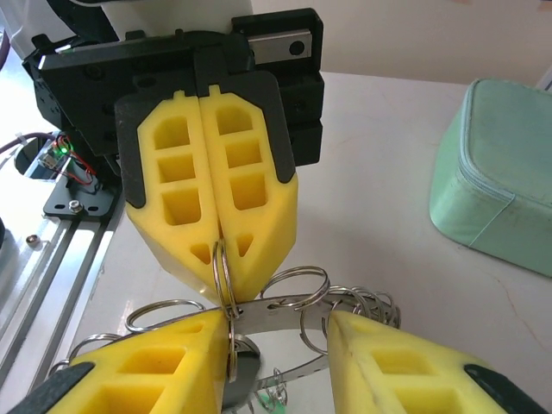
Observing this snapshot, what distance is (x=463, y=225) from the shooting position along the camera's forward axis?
0.360m

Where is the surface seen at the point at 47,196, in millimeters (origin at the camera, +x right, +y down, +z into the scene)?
(-252, -12, 373)

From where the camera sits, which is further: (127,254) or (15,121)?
(15,121)

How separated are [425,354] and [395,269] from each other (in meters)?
0.303

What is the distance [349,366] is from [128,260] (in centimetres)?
31.0

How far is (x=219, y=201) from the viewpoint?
9.7 cm

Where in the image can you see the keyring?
(222, 274)

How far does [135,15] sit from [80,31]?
4.95 inches

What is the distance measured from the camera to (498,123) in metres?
0.383

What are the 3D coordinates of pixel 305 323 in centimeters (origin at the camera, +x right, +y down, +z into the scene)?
(1.1, 4.0, 11.7)

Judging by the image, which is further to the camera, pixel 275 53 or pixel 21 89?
pixel 21 89

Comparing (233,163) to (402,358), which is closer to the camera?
(402,358)

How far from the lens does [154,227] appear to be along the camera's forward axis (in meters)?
0.094

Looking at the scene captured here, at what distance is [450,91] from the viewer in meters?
0.595

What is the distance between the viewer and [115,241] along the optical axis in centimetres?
34.6

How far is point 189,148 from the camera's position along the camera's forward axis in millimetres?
101

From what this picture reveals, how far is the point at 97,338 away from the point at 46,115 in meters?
0.225

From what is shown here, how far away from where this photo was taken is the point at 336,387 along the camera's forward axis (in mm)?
83
